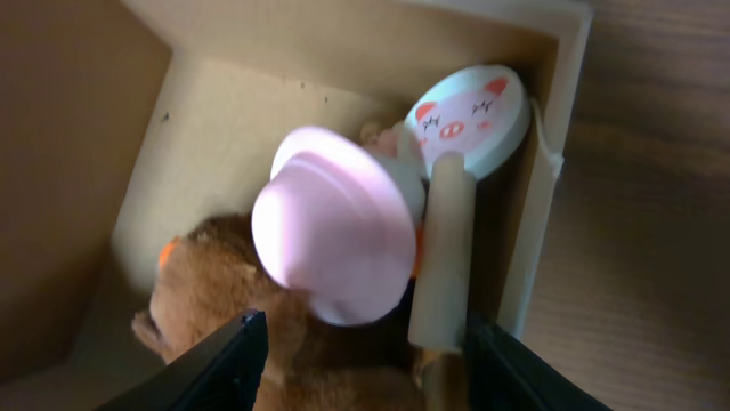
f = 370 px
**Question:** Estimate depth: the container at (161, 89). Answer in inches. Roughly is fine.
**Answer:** Around 8 in.

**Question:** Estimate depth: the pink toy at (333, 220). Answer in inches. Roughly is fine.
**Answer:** Around 4 in.

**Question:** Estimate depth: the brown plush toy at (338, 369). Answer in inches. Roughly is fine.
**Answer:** Around 5 in.

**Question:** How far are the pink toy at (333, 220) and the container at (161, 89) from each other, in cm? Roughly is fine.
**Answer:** It's about 16 cm.

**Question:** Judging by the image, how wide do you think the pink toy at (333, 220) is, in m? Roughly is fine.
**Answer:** I'd put it at 0.05 m.

